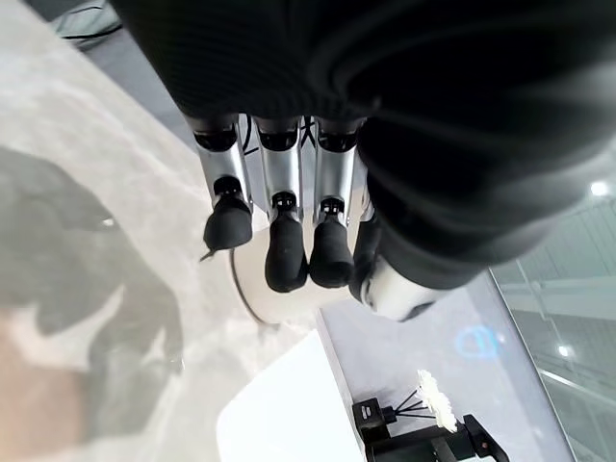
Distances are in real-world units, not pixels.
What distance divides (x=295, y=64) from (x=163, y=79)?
33mm

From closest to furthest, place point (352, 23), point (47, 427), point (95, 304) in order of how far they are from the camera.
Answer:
point (352, 23) → point (47, 427) → point (95, 304)

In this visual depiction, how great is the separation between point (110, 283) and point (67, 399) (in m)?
0.042

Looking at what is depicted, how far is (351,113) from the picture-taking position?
62 millimetres

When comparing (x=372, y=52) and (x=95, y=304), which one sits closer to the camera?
(x=372, y=52)

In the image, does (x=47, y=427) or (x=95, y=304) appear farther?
(x=95, y=304)

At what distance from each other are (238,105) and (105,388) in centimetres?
9.6

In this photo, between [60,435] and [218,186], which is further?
[218,186]

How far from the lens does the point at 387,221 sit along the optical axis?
0.232 feet

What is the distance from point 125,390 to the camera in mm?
102

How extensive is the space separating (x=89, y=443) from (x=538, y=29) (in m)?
0.132

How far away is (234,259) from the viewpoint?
0.811 feet

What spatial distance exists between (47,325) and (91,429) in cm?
3.3

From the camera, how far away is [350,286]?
11.9 cm

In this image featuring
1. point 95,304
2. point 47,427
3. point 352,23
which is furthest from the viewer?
point 95,304

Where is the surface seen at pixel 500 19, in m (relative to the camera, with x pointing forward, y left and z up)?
(0.037, -0.023, 0.029)

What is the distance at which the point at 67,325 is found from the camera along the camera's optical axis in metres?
0.092

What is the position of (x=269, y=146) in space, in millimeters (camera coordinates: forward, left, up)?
(128, 20, 44)

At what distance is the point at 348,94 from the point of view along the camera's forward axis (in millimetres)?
54

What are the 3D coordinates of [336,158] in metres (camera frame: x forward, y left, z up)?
(0.119, -0.008, 0.036)

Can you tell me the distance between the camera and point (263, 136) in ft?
0.405

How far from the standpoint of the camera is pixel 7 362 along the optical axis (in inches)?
2.89

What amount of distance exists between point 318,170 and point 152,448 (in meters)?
0.121
